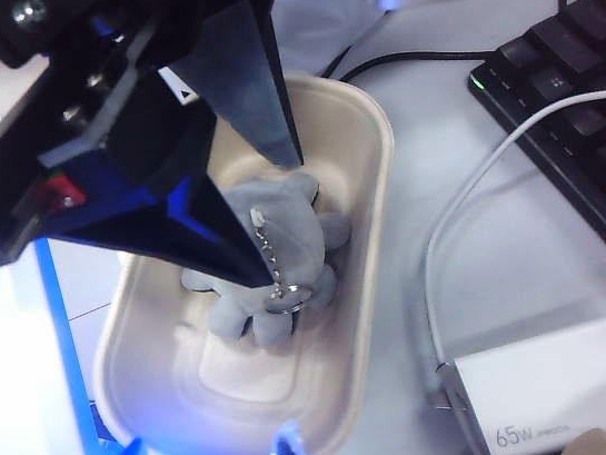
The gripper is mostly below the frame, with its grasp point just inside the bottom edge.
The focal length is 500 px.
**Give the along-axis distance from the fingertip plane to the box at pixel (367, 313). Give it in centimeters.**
around 9.8 cm

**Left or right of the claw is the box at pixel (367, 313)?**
right

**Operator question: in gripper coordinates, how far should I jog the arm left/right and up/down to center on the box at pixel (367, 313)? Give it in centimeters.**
right 5.1 cm, then down 4.8 cm

